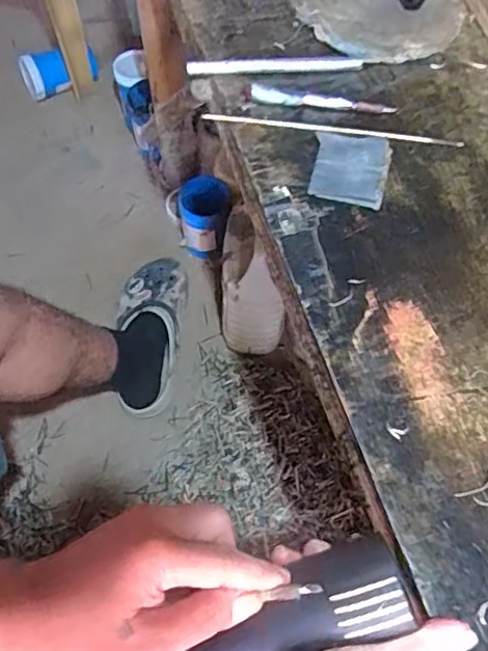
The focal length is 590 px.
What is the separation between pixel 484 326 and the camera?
0.434 meters

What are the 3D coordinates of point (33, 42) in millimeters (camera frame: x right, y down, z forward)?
(-484, -653, 1321)

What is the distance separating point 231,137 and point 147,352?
466mm

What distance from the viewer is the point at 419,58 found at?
0.560m

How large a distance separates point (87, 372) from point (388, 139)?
1.474 ft

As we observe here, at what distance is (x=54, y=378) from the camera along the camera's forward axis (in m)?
0.663

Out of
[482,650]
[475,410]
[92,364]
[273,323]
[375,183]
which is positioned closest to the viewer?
[482,650]

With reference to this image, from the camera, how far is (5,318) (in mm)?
563

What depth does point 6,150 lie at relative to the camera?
1.159 meters

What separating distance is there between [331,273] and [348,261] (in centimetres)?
1.8

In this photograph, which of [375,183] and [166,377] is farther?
[166,377]

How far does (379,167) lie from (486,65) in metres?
0.188

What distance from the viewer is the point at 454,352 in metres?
0.422

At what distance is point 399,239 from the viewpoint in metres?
0.463

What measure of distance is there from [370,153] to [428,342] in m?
0.175

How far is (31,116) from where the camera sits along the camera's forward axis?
1194 mm

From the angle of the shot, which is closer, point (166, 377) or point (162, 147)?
point (166, 377)

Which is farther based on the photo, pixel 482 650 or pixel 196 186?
pixel 196 186

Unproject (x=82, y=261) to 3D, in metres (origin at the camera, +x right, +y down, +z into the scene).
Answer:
(-0.299, -0.120, 1.076)

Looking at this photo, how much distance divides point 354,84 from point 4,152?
855 millimetres

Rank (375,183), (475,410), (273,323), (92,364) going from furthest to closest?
(273,323) > (92,364) > (375,183) > (475,410)

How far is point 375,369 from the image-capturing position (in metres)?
0.412

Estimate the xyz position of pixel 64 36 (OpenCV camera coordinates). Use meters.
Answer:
(-0.363, -0.585, 1.162)
